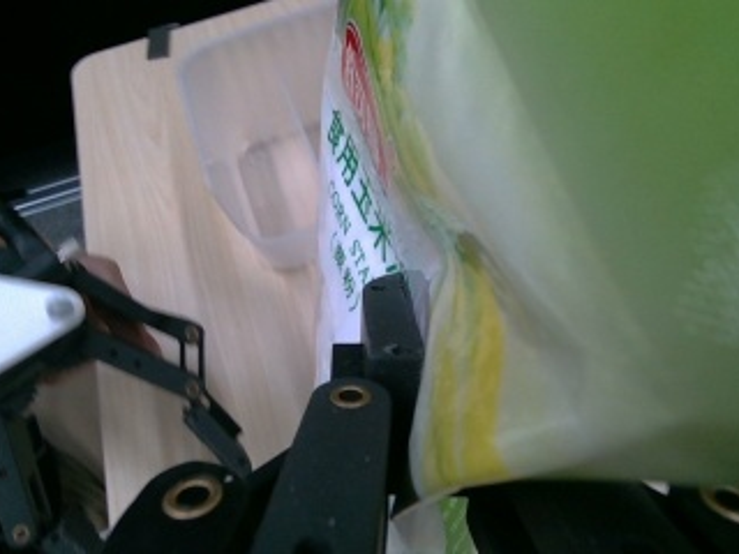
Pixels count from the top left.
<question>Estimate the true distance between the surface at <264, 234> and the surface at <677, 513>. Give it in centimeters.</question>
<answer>Approx. 33.5 centimeters.</answer>
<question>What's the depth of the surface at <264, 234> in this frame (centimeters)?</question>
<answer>Approx. 36.8 centimeters.</answer>
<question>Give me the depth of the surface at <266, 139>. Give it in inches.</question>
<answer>Approx. 16.0 inches.</answer>
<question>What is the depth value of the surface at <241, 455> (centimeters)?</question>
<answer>Approx. 21.4 centimeters.</answer>
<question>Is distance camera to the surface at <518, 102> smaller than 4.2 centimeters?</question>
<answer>No.</answer>
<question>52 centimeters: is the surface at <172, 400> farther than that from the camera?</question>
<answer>No.</answer>
